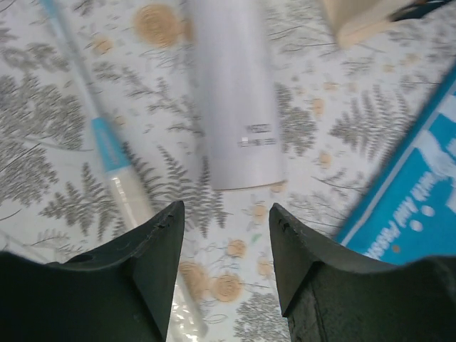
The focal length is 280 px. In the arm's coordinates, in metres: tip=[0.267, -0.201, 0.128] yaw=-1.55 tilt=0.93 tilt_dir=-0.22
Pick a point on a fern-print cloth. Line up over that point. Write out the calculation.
Fern-print cloth: at (349, 103)
Where the gripper would land: (188, 196)
Error right in the picture ≈ 0.179 m
Error up in the picture ≈ 0.104 m
Picture right, in the arm's axes = (cos(yaw), sin(yaw)) = (cos(-1.55), sin(-1.55)) = (0.021, -1.000)
Picture up, in the arm's axes = (-sin(yaw), cos(yaw)) = (1.000, 0.021)
Move = error right × picture right + error up × picture up = 0.179 × (0.021, -1.000) + 0.104 × (1.000, 0.021) = (0.108, -0.177) m
New position = tip + move = (0.267, -0.201) + (0.108, -0.177) = (0.375, -0.378) m
Length of the move = √(0.108² + (-0.177)²) = 0.207 m
Already lined up (within 0.02 m)? 0.207 ≥ 0.02, so no
